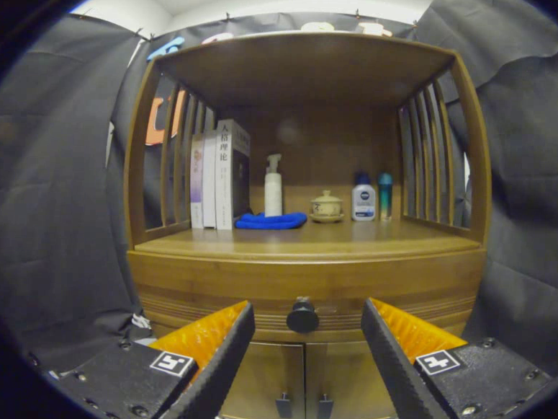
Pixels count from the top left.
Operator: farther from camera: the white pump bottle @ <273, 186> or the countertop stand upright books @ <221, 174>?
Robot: That's the white pump bottle.
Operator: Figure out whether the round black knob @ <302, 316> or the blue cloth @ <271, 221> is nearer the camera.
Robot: The round black knob is nearer the lens.
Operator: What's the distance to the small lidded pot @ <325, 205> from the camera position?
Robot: Depth: 52.7 cm.
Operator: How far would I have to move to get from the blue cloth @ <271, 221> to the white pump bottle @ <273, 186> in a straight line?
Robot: Approximately 13.4 cm.
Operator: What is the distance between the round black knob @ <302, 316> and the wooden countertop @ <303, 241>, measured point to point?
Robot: It's about 14.8 cm.
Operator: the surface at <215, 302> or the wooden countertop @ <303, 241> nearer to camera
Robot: The surface at <215, 302>, by the look of it.
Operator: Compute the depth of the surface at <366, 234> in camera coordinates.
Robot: 37.9 cm or so.
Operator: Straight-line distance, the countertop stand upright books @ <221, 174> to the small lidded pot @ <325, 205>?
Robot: Roughly 24.7 cm in a straight line.
